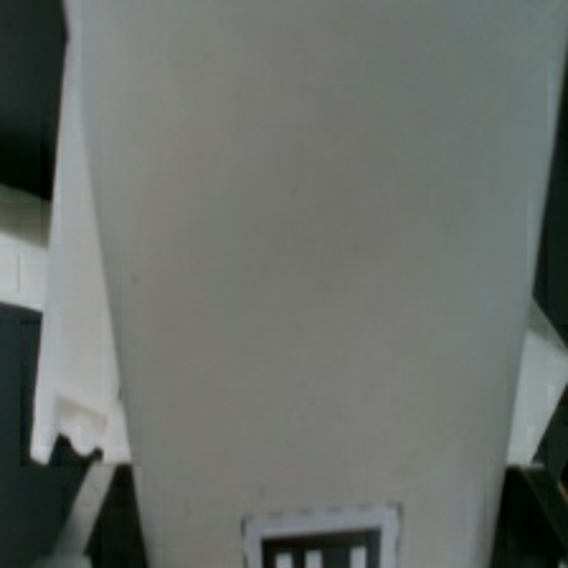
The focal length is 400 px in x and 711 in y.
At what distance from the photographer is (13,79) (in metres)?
0.198

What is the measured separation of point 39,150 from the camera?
0.672 ft

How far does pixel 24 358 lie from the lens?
231 millimetres

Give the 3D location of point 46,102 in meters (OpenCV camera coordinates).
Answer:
(-0.121, -0.050, 0.201)

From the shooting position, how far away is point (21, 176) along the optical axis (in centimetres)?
20.7

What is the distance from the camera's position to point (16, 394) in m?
0.236

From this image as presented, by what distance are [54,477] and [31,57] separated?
145 millimetres

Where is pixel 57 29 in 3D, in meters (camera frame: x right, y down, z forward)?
(-0.112, -0.068, 0.194)

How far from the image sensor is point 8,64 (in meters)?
0.196

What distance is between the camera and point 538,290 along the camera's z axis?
9.84 inches

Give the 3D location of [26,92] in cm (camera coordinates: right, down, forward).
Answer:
(-13.0, -5.2, 19.9)

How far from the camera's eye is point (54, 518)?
262 mm

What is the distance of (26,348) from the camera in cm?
23.0
